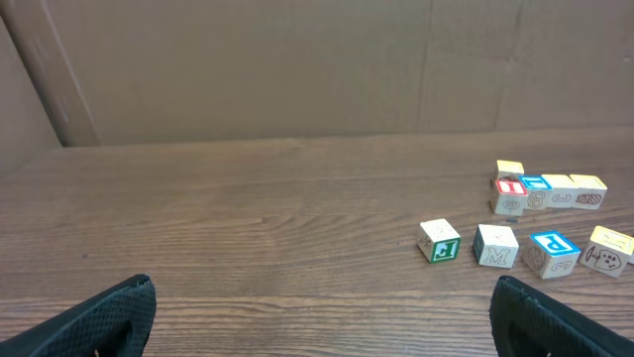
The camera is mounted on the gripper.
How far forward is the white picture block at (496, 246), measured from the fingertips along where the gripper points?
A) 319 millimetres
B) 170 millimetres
B
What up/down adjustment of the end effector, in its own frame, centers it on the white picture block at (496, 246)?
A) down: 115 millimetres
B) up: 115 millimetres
A
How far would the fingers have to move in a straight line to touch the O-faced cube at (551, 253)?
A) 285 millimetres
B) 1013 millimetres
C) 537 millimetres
A
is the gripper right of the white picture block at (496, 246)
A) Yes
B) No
B
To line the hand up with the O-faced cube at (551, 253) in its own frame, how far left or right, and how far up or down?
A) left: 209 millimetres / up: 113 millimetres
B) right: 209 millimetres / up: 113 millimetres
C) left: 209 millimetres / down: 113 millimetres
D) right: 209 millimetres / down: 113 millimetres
D
